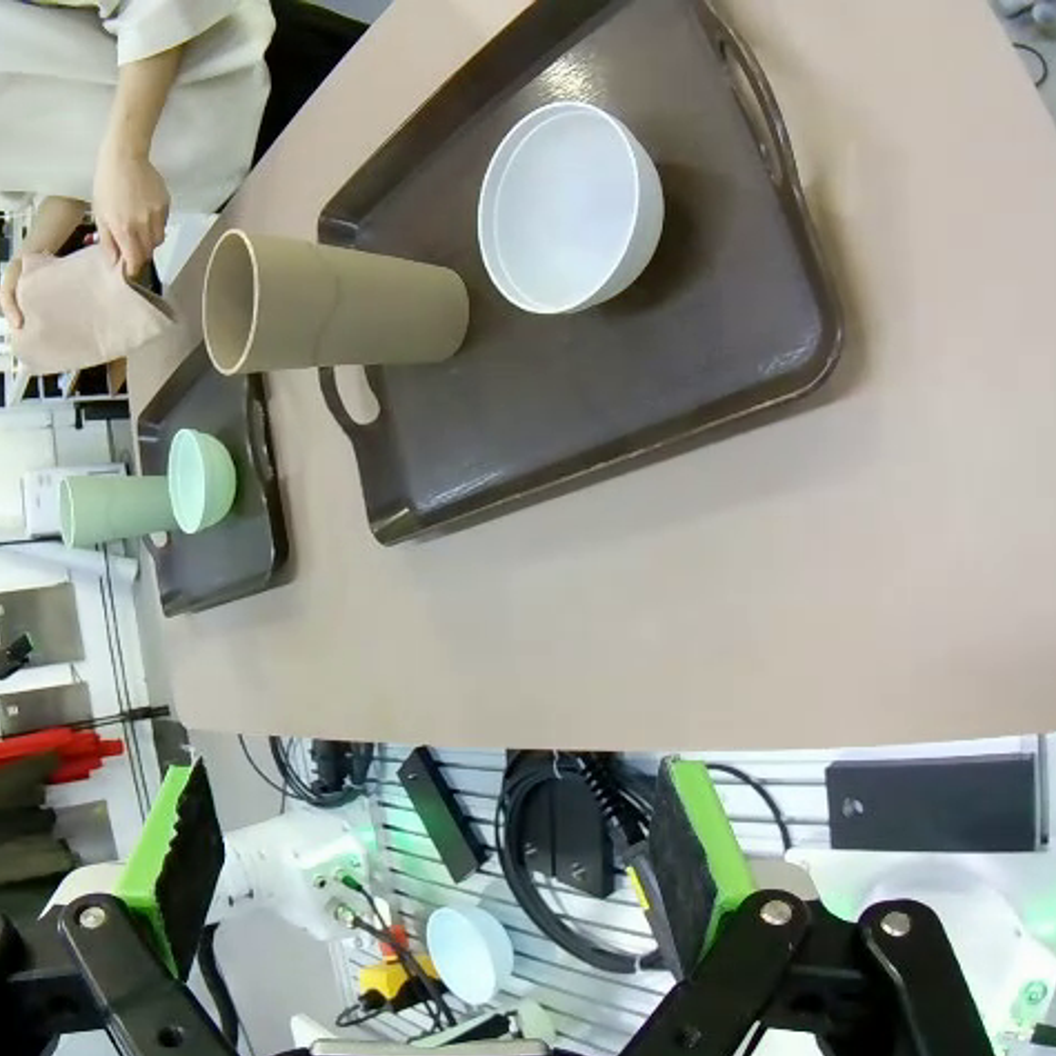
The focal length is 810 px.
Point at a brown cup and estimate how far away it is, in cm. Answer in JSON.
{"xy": [287, 305], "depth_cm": 43.6}
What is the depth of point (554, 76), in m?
0.436
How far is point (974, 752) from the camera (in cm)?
39.7
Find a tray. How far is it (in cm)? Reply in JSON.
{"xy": [554, 401], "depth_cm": 47.7}
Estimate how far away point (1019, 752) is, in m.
0.374
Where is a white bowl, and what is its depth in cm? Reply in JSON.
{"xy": [570, 201], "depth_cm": 42.7}
